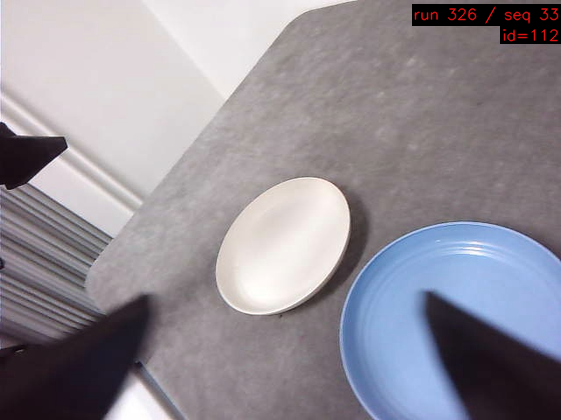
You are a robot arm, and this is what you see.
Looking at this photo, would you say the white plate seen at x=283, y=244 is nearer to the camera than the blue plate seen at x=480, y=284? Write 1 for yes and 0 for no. 0
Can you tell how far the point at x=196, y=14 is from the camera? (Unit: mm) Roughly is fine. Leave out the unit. 1193
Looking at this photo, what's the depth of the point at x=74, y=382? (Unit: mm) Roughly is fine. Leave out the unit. 83
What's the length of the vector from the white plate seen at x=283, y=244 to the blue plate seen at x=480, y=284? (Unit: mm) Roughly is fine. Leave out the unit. 241
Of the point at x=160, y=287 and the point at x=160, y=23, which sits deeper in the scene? point at x=160, y=23
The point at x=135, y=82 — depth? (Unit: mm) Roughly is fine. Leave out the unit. 1332
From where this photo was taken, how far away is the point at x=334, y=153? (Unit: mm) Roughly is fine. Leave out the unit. 570
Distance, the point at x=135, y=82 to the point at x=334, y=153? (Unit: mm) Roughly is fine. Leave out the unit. 1017
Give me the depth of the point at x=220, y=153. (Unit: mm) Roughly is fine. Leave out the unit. 755
